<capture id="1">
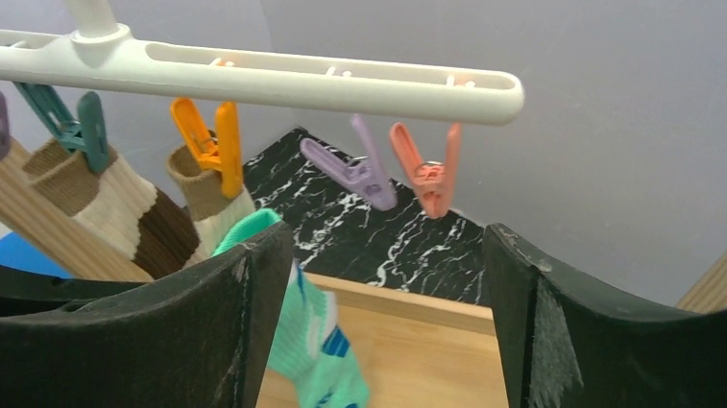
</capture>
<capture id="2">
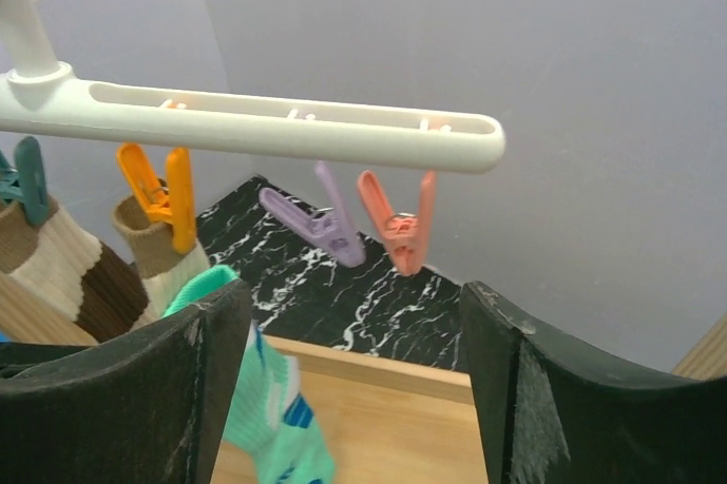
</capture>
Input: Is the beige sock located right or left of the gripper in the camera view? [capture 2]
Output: left
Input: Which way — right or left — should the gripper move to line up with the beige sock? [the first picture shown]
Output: left
